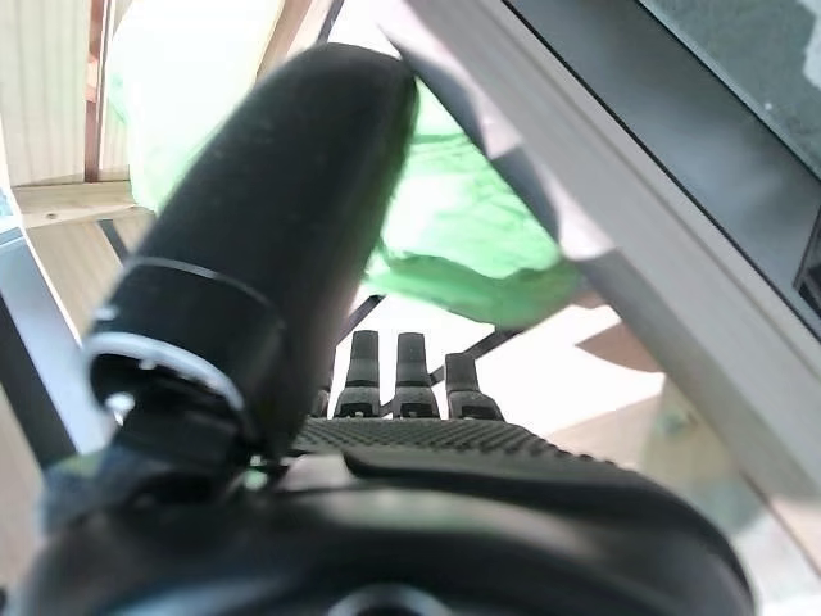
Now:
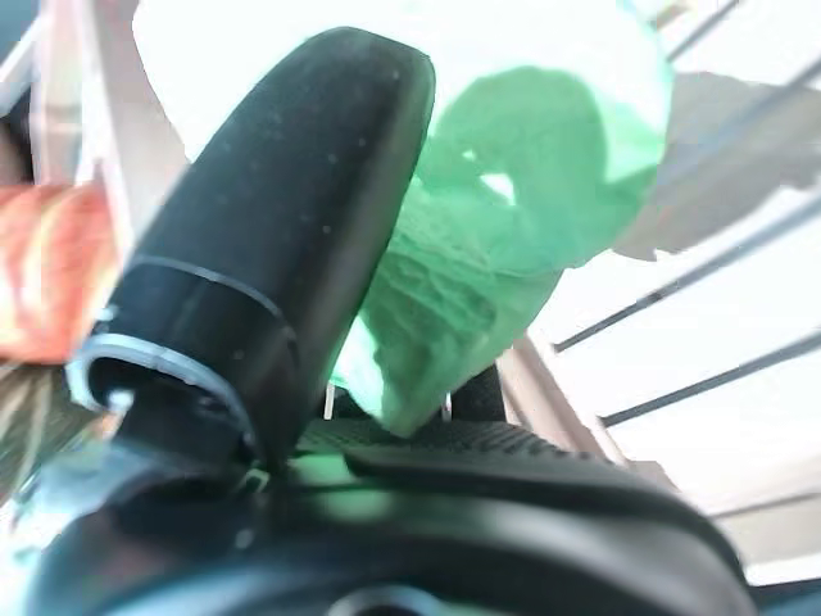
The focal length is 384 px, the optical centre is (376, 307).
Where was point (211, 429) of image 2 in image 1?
on the gripper
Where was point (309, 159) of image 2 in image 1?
moved
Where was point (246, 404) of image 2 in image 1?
on the gripper
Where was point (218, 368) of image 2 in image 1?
on the gripper
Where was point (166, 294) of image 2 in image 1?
on the gripper
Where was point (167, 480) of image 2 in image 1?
on the gripper
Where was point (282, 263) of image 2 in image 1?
on the gripper
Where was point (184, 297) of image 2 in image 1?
on the gripper
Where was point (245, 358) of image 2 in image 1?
on the gripper
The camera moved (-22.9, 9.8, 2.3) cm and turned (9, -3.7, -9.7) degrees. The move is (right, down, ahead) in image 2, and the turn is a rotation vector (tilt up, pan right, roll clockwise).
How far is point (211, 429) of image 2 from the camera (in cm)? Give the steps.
Match in image 1: it moves with the camera, so can't triangulate
Estimated depth ~ 5.2 cm
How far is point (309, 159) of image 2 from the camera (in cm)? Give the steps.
Match in image 1: it moved, so can't triangulate
Estimated depth ~ 6.6 cm
